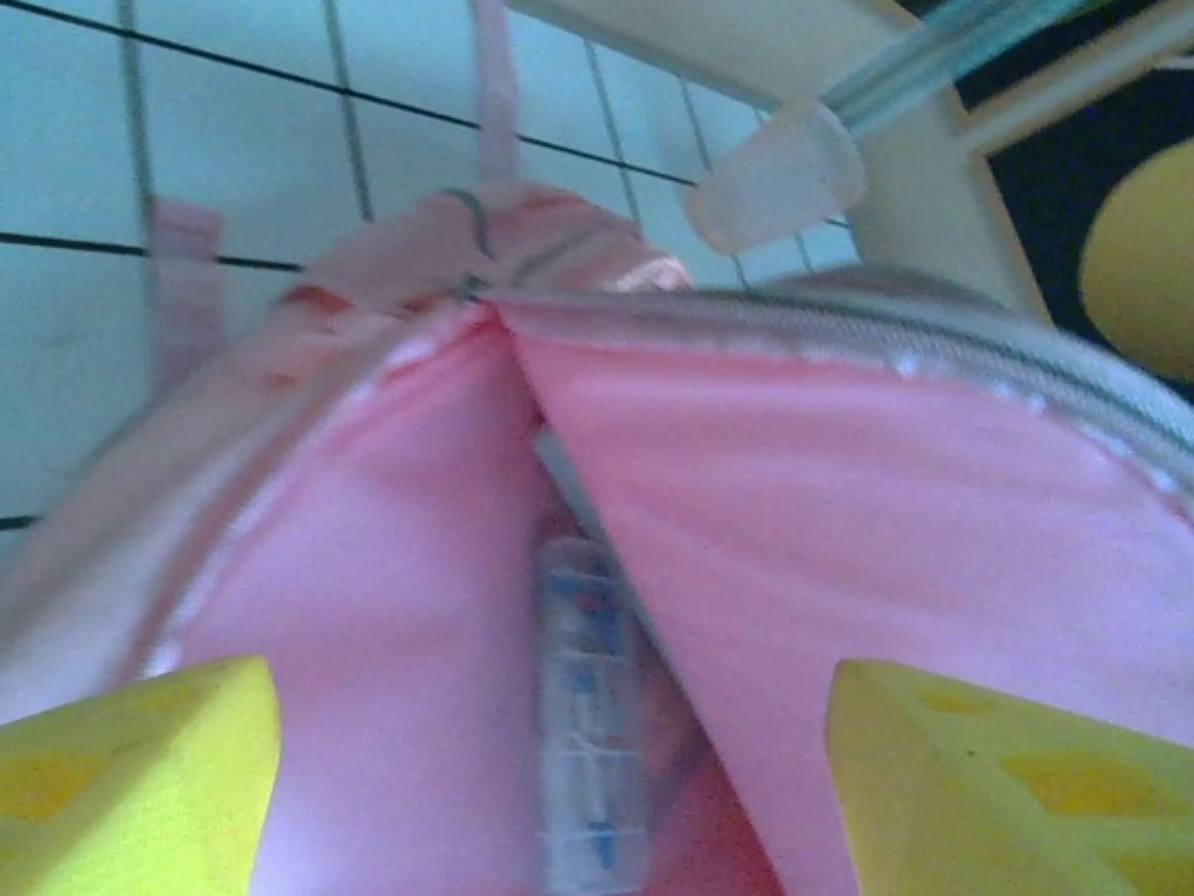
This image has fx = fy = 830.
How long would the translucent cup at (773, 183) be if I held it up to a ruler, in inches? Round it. I make the translucent cup at (773, 183) about 4 in.
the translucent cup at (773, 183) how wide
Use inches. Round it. Just about 3 in.
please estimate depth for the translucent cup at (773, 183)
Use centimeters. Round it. It's about 52 cm away.
